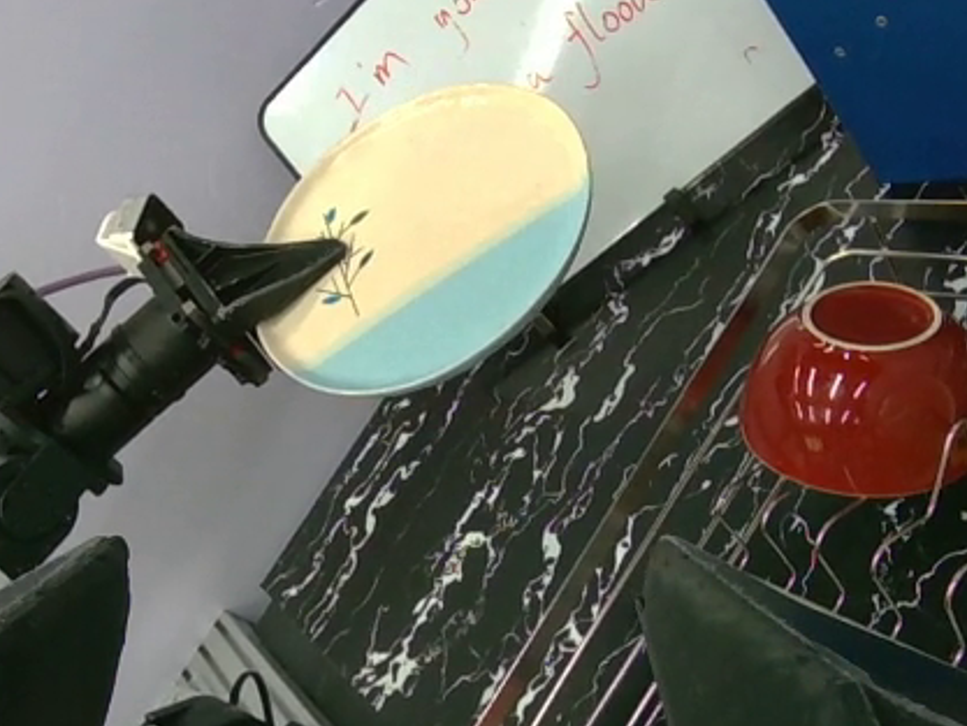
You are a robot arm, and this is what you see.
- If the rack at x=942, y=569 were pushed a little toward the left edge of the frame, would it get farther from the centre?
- No
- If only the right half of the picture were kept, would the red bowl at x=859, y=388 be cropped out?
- No
